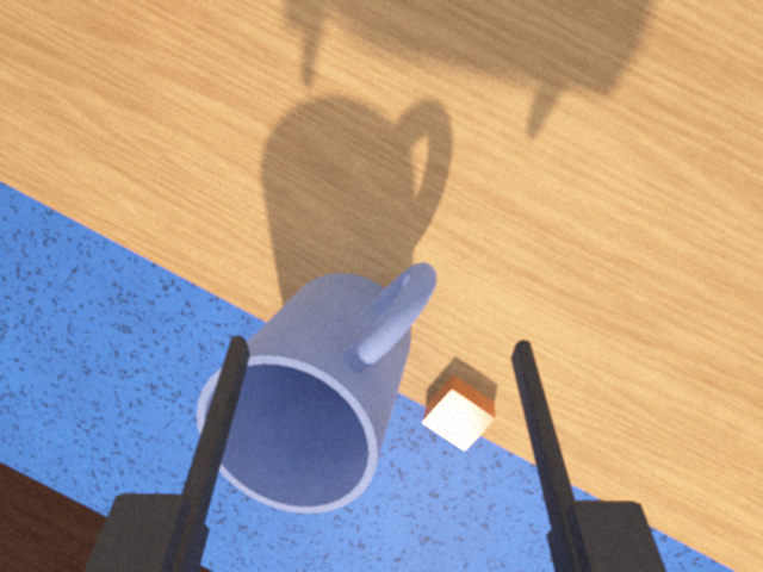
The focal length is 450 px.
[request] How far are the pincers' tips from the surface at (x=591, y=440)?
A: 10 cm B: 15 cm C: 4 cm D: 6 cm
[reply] B
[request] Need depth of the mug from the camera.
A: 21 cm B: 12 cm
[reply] A
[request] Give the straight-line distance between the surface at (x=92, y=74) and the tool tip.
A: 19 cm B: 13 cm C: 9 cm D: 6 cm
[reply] A
